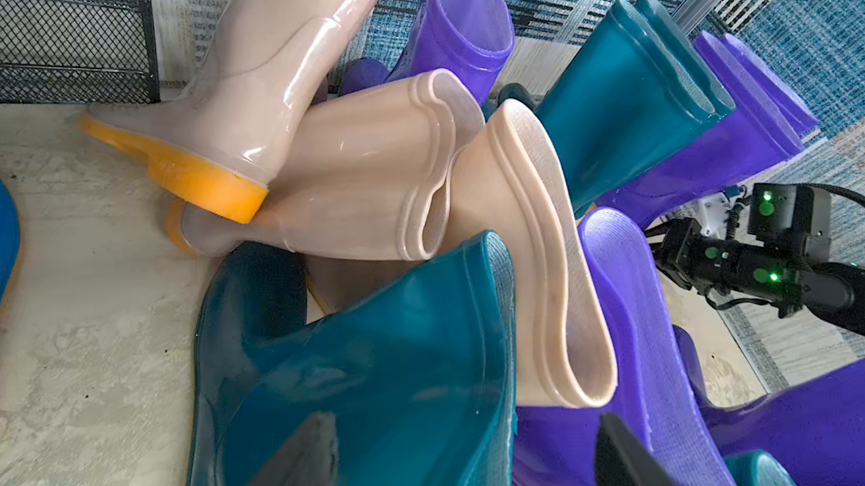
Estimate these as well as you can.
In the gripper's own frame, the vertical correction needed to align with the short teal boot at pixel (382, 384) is 10cm down.
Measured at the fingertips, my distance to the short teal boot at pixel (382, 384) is 15cm.
